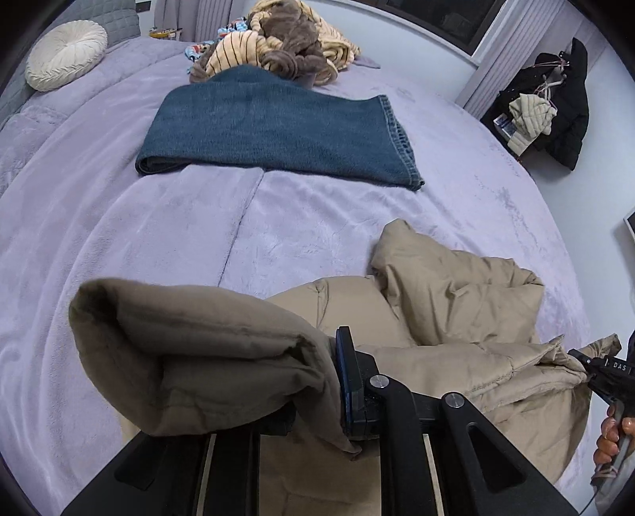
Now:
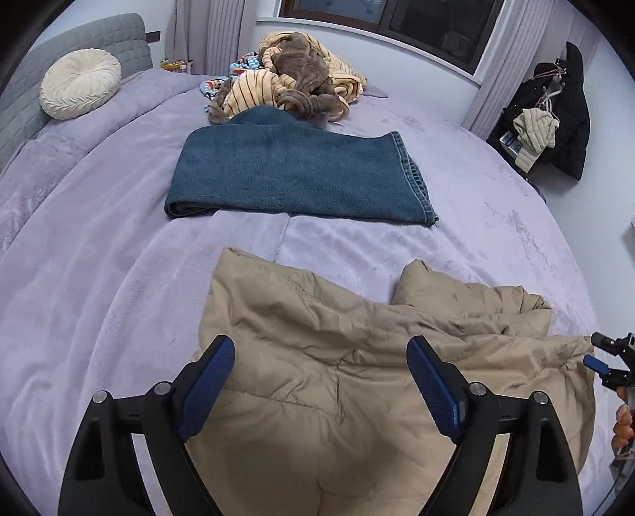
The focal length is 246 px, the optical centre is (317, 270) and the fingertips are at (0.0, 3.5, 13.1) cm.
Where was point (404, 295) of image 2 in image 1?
[383, 254]
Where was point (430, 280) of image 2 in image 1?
[413, 241]
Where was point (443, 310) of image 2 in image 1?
[427, 272]
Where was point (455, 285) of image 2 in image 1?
[441, 249]
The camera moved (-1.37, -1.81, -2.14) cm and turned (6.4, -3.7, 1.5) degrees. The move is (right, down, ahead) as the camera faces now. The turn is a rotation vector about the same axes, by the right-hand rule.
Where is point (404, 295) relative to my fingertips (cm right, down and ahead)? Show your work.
Same point in image 1: (383, 254)
Lens distortion: too large to triangulate
Depth by eye ≈ 24.0 cm
Right of the camera ≈ 8.9 cm
Down from the camera ≈ 2.6 cm
Offset = (right, down, depth) − fingertips = (8.9, 2.6, 24.0) − (0.0, 3.5, 13.1) = (8.9, -0.9, 10.9) cm
Between the fingers? no
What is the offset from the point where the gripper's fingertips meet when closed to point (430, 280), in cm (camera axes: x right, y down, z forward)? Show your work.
Same point in image 1: (413, 241)
Lens distortion: too large to triangulate
Depth by eye ≈ 24.3 cm
Right of the camera ≈ 12.1 cm
Down from the camera ≈ 1.1 cm
Offset = (right, down, depth) − fingertips = (12.1, 1.1, 24.3) − (0.0, 3.5, 13.1) = (12.1, -2.4, 11.2) cm
Between the fingers? no
